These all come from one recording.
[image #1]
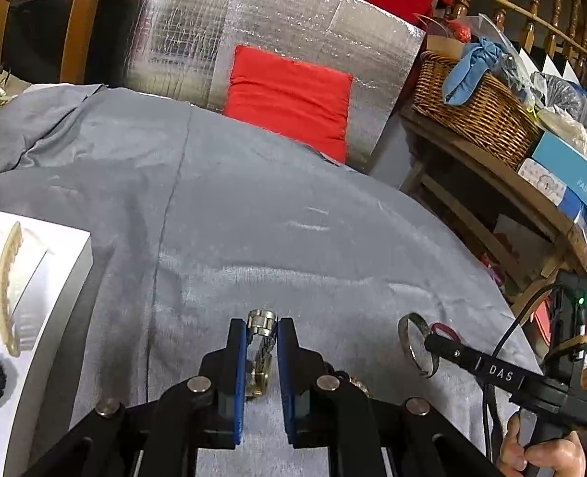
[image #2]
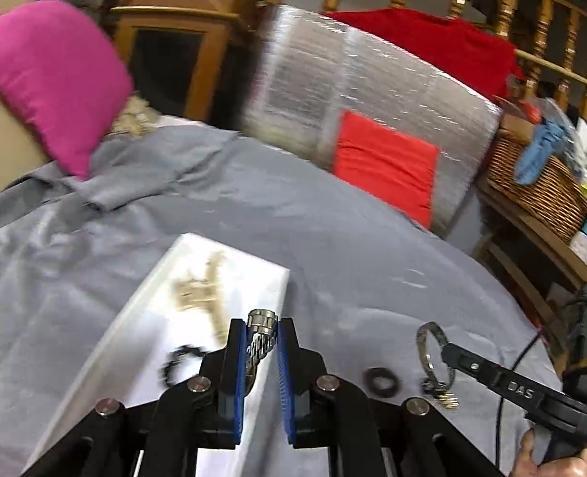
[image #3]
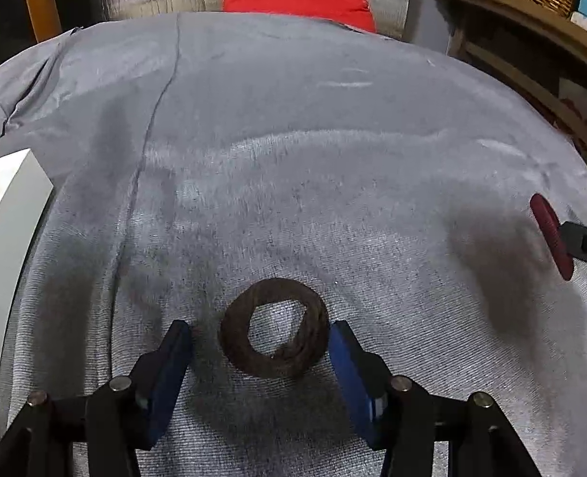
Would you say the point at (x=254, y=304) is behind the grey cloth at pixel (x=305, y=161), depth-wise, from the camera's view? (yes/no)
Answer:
no
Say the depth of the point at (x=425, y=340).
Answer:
about 12.7 cm
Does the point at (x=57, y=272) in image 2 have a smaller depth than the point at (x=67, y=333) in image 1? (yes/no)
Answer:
no
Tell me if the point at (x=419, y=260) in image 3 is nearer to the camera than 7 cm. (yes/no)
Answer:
no
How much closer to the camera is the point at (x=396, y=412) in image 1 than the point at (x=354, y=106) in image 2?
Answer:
96.6 cm
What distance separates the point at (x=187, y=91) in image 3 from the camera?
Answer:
about 29.2 cm
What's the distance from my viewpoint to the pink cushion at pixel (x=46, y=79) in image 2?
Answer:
about 29.4 cm
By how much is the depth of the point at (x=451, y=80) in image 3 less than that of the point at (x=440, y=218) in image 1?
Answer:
76.9 cm
